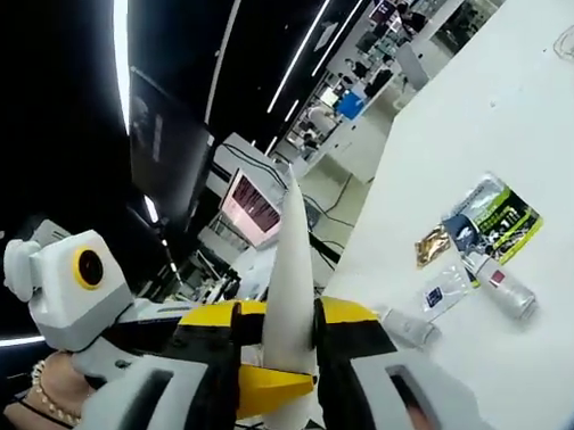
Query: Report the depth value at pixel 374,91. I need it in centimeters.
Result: 233.1 centimeters or so.
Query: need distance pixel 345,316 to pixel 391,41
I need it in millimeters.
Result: Straight line: 5898 millimeters.
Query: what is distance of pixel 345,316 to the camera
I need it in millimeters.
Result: I'd say 91 millimeters.
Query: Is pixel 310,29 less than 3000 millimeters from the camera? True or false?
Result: false
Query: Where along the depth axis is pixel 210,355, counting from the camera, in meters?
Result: Pixel 210,355 sits about 0.065 meters away.
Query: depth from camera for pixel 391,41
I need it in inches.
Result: About 154.7 inches from the camera.
